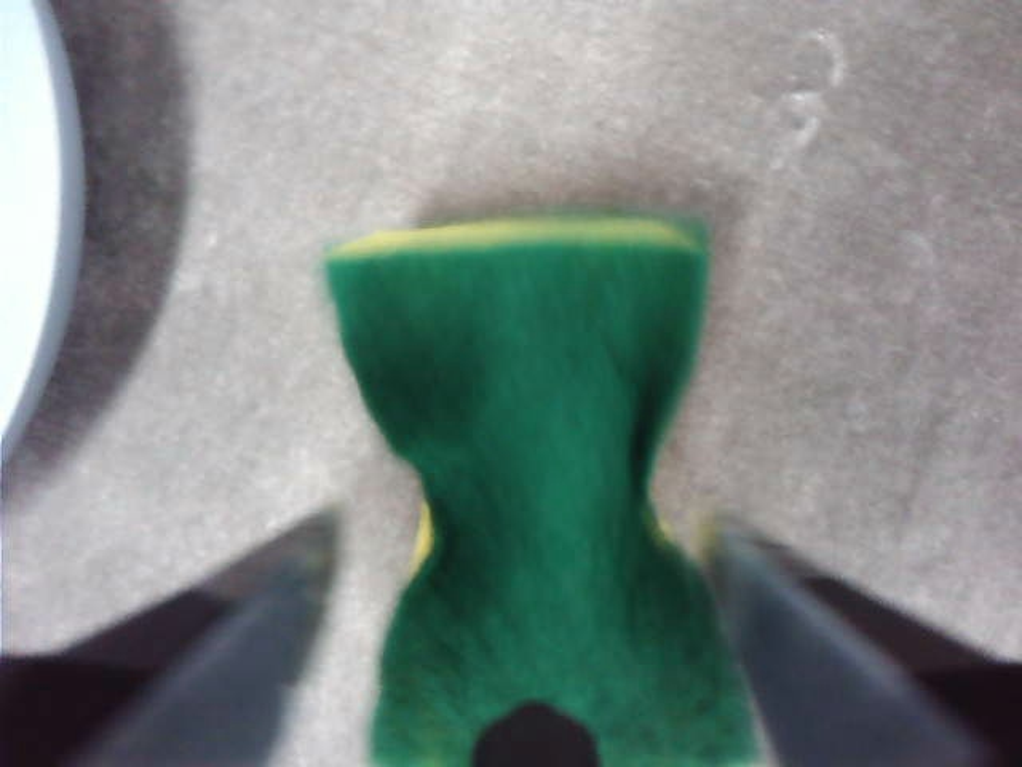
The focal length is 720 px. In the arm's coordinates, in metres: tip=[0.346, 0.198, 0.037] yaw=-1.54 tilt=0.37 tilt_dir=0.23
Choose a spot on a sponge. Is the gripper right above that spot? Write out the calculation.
Sponge: at (519, 350)
Going straight down, the gripper lands at: (523, 520)
Error right in the image ≈ 0.000 m
Error up in the image ≈ 0.031 m
Image right, in the arm's axes = (cos(yaw), sin(yaw)) = (cos(-1.54), sin(-1.54)) = (0.031, -1.000)
Image up, in the arm's axes = (-sin(yaw), cos(yaw)) = (1.000, 0.031)
Move = error right × image right + error up × image up = 0.000 × (0.031, -1.000) + 0.031 × (1.000, 0.031) = (0.031, 0.001) m
New position = tip + move = (0.346, 0.198) + (0.031, 0.001) = (0.377, 0.199) m
Distance to move = √(0.031² + 0.001²) = 0.031 m
Lined up (within 0.02 m)? 0.031 ≥ 0.02, so no
